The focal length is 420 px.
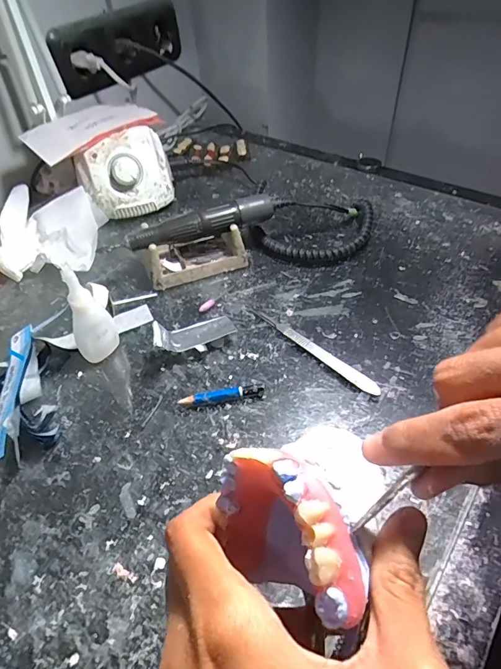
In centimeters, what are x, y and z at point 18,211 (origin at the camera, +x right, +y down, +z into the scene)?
(-24.9, -13.3, 45.1)

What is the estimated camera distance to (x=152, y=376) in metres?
0.34

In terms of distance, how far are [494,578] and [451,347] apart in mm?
171

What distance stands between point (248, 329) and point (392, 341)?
0.12 metres

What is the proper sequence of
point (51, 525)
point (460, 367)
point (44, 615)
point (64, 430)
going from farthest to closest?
point (64, 430), point (51, 525), point (44, 615), point (460, 367)

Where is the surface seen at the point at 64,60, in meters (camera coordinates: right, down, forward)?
(-0.237, -0.347, 0.531)

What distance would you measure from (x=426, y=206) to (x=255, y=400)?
33.3cm

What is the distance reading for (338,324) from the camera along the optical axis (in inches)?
14.43

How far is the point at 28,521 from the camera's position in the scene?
261 millimetres

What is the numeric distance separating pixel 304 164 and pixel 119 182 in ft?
0.85

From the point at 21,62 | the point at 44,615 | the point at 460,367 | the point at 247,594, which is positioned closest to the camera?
the point at 247,594

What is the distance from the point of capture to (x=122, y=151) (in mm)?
471

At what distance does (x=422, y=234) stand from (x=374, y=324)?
15.3 centimetres

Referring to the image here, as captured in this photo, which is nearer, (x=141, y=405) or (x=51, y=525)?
(x=51, y=525)

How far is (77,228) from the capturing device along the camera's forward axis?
0.45 metres

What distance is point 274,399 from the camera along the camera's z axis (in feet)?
1.04

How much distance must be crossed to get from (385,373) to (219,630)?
0.24 metres

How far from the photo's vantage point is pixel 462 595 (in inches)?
8.90

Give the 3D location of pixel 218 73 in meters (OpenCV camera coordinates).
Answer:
(-0.054, -0.441, 0.708)

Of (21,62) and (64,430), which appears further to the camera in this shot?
(21,62)

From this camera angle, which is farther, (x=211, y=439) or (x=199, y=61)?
(x=199, y=61)

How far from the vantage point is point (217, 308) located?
38.7cm

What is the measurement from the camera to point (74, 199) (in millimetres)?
470
